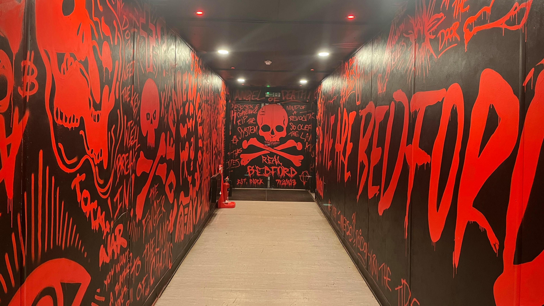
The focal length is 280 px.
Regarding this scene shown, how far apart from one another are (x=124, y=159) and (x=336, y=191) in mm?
3134

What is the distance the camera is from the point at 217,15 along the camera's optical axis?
261 centimetres

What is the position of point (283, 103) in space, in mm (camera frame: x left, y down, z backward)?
(-283, -1271, -7207)

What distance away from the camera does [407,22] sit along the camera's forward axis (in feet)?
6.91

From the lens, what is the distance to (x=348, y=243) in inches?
139

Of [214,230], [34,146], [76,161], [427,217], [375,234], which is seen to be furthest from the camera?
[214,230]

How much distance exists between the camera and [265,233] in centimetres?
410

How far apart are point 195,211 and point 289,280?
1.64 meters

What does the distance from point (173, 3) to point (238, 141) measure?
16.5ft

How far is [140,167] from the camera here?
2.11 m

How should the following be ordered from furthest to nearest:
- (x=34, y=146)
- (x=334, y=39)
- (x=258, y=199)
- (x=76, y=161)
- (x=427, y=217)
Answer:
(x=258, y=199)
(x=334, y=39)
(x=427, y=217)
(x=76, y=161)
(x=34, y=146)

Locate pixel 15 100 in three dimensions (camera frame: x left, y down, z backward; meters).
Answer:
(0.89, -0.18, -0.98)

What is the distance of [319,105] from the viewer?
603 cm

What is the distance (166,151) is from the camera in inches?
105

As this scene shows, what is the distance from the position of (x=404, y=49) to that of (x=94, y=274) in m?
2.49

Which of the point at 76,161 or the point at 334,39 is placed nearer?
the point at 76,161

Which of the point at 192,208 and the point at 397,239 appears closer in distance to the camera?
the point at 397,239

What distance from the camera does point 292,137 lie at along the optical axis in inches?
286

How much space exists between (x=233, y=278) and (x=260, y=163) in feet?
15.2

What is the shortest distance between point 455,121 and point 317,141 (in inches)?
185

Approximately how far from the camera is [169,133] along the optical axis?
8.97 ft

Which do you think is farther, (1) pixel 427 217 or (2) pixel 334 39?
(2) pixel 334 39

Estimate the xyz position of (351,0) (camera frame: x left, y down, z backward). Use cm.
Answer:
(-63, -120, -223)
